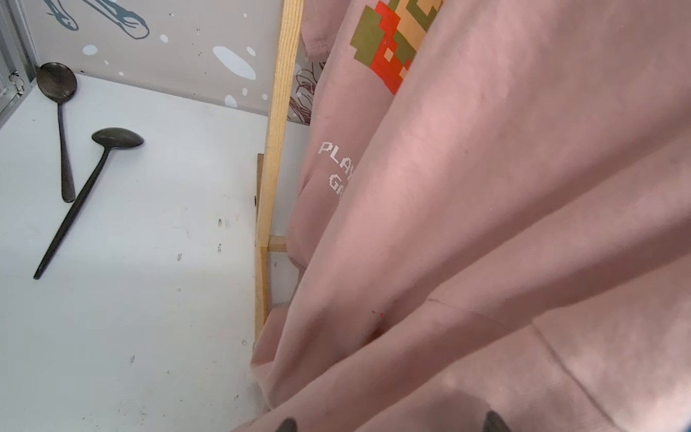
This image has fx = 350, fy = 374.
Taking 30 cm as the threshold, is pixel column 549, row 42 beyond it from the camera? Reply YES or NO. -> NO
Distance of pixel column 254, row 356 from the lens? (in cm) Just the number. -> 33.0
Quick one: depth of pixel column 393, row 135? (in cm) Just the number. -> 18.3
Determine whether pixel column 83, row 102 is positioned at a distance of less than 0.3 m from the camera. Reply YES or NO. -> NO
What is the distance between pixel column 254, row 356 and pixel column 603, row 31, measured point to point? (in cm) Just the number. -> 33.1
